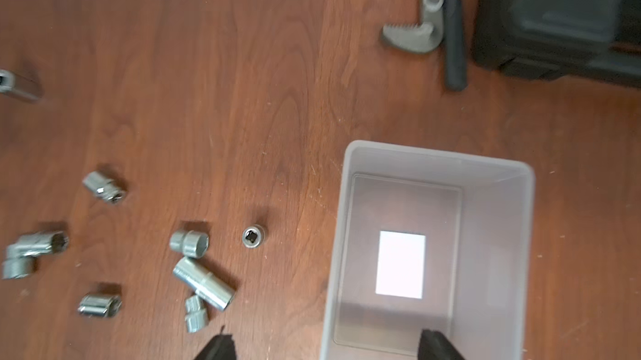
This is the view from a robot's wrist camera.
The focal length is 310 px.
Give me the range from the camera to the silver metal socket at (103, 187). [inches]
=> About 10 inches.
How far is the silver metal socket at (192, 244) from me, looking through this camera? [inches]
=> I'd estimate 9 inches.
